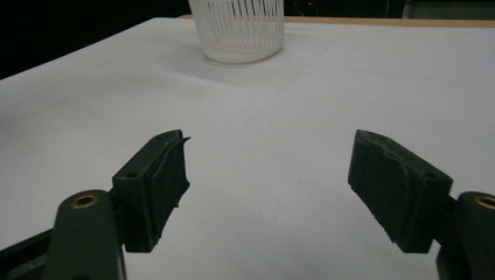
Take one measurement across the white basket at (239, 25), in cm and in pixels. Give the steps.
Actual span ≈ 11.6 cm
Opposite edges: (197, 31), (283, 31)
Span in pixels = 283 - 197 = 86 px
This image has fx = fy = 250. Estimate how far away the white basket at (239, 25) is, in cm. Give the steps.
Depth = focal length · actual span / span in pixels = 250 · 11.6 / 86 = 33.7 cm
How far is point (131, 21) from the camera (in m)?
0.832
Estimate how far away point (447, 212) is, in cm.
6.7
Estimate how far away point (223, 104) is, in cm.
27.3
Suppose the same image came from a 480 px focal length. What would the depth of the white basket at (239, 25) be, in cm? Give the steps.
Depth = focal length · actual span / span in pixels = 480 · 11.6 / 86 = 64.7 cm
